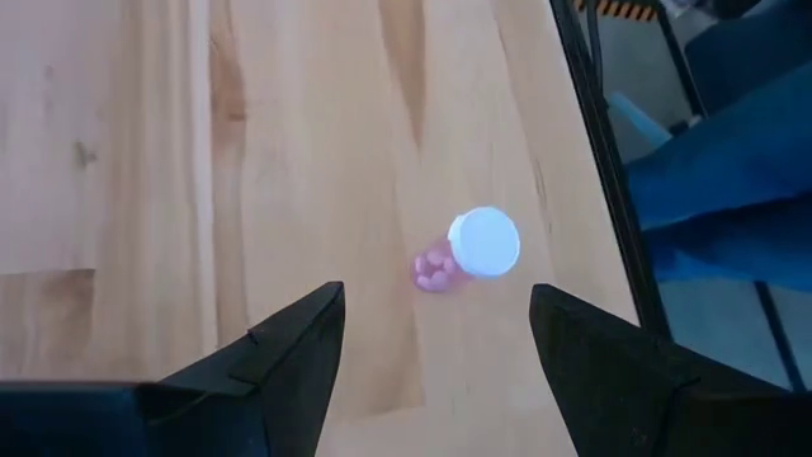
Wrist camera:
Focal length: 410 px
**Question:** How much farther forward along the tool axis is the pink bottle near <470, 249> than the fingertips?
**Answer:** About 4.2 cm

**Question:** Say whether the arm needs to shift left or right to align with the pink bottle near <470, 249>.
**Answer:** Right

